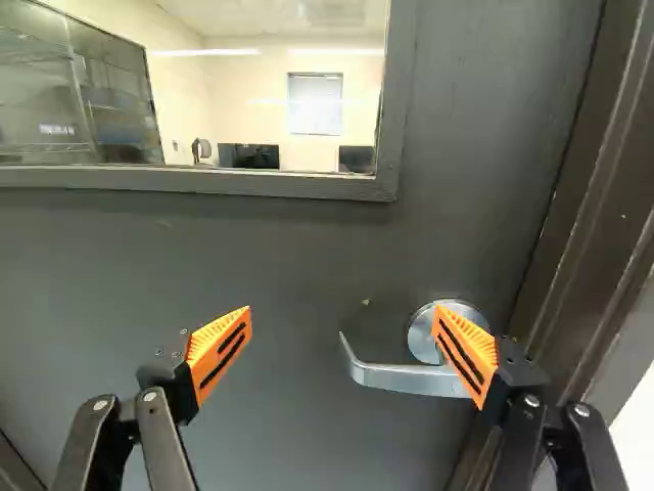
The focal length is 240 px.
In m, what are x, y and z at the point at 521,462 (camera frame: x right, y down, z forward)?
(0.063, 0.070, 0.079)

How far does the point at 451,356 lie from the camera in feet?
0.509

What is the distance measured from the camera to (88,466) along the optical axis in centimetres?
7.5

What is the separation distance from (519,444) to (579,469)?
22 mm

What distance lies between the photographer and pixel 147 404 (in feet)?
0.322

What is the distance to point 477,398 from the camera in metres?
0.125

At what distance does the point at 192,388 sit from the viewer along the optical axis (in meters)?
0.117

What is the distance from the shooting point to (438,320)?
175 mm

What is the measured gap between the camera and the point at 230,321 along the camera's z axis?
15.6cm

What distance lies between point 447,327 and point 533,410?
0.215 feet

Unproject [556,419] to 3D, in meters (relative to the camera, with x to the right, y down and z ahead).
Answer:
(0.093, 0.069, 0.099)

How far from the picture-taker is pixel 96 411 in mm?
94

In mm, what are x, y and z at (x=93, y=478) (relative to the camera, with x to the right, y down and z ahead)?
(-81, 74, 75)

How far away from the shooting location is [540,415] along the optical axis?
95 mm
